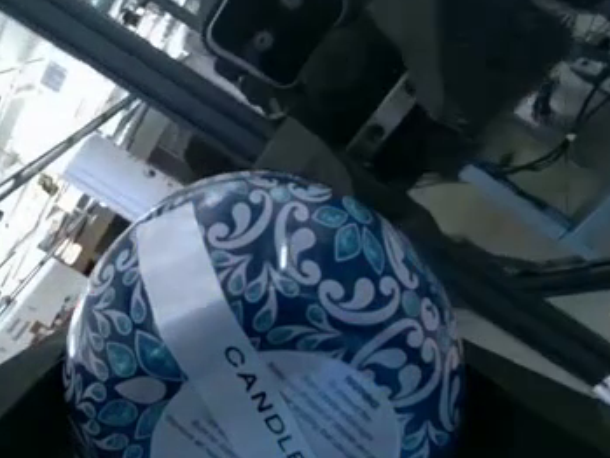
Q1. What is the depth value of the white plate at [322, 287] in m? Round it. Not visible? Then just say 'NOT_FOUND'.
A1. NOT_FOUND

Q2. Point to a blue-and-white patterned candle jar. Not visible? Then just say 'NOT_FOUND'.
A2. [259, 388]

